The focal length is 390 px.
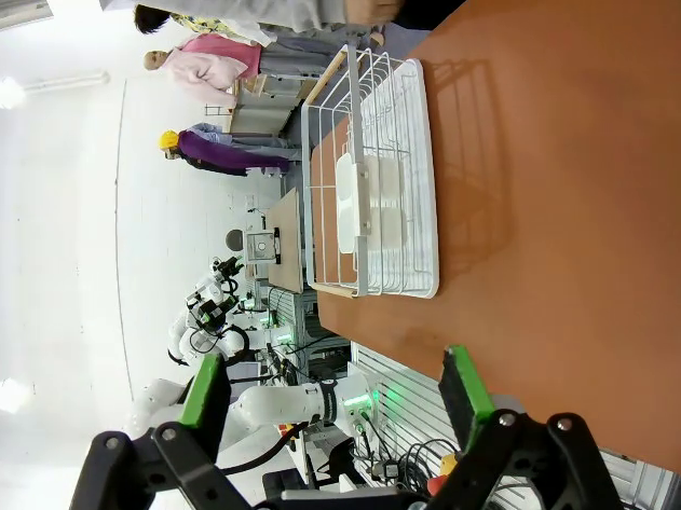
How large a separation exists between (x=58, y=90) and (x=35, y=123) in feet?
2.160

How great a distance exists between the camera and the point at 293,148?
4594 millimetres

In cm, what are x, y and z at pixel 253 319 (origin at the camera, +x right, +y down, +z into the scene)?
(-67.7, 50.0, 296.2)

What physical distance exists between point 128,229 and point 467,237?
550.2 centimetres

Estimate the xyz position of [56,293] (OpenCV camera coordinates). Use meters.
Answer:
(-3.978, 0.518, 4.464)

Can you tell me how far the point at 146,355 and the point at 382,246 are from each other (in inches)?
208.39

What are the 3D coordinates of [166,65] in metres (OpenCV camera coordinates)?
(-1.356, -1.496, 2.616)

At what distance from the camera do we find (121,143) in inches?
199.85

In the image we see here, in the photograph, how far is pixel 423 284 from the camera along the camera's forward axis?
64.9 cm

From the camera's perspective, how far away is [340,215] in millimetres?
644

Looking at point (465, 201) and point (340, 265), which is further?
point (340, 265)

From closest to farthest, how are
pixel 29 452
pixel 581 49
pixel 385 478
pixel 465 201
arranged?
1. pixel 581 49
2. pixel 465 201
3. pixel 385 478
4. pixel 29 452

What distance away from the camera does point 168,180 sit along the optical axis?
5.340 meters

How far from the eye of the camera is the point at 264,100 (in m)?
4.555

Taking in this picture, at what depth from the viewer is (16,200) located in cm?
429.5

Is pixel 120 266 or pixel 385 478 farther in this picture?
pixel 120 266

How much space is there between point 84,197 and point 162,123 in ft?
5.368

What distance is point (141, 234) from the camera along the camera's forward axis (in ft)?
16.744

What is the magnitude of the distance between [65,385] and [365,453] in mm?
5204

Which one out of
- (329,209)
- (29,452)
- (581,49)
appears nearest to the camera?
(581,49)

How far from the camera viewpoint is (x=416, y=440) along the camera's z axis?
2.895 ft

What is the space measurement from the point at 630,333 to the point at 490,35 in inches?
17.06
